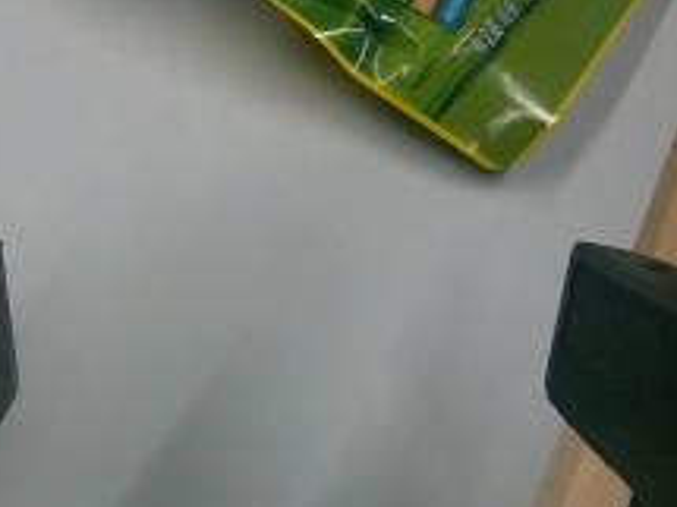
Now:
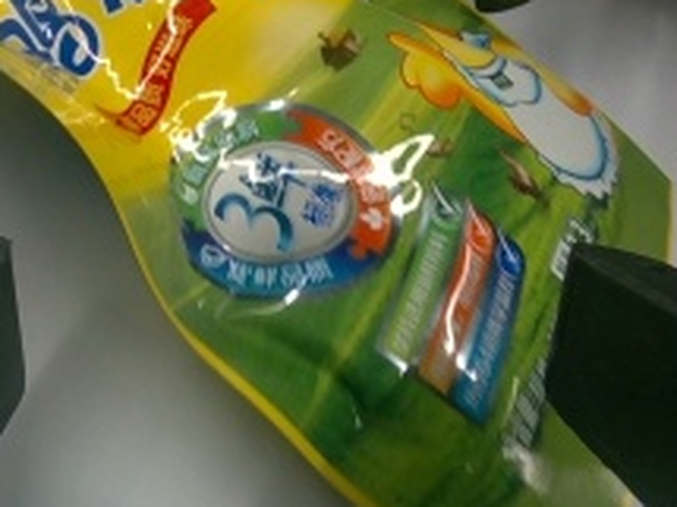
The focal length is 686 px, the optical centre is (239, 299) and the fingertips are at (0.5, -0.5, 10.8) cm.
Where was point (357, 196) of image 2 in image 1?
out of view
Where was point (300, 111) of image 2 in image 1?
out of view
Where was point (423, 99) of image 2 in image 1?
out of view
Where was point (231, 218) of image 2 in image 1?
out of view
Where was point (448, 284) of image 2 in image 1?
out of view
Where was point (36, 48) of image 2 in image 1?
out of view
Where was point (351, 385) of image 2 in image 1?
[365, 18]
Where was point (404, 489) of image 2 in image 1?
[404, 76]
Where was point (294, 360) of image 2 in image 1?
[331, 11]
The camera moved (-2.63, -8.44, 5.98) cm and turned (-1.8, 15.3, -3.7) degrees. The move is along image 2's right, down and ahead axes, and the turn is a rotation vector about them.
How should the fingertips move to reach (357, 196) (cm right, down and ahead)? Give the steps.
Same point in image 1: out of view, so can't triangulate
Estimated depth ≈ 11.7 cm
Right of the camera = (x - centre x) * depth / focal length = (357 - 239) * 11.7 / 686 = 2.0 cm
Down from the camera = (y - centre y) * depth / focal length = (196 - 299) * 11.7 / 686 = -1.8 cm
Offset = (right, down, depth) - fingertips = (2.0, -1.8, 11.7) - (0.5, -0.5, 10.8) = (1.5, -1.3, 0.9) cm
Between the fingers? maybe
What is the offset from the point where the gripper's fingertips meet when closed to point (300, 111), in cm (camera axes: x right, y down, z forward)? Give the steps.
Same point in image 1: out of view, so can't triangulate
Estimated depth ≈ 12.2 cm
Right of the camera = (x - centre x) * depth / focal length = (300 - 239) * 12.2 / 686 = 1.1 cm
Down from the camera = (y - centre y) * depth / focal length = (111 - 299) * 12.2 / 686 = -3.3 cm
Offset = (right, down, depth) - fingertips = (1.1, -3.3, 12.2) - (0.5, -0.5, 10.8) = (0.6, -2.8, 1.4) cm
Between the fingers? no
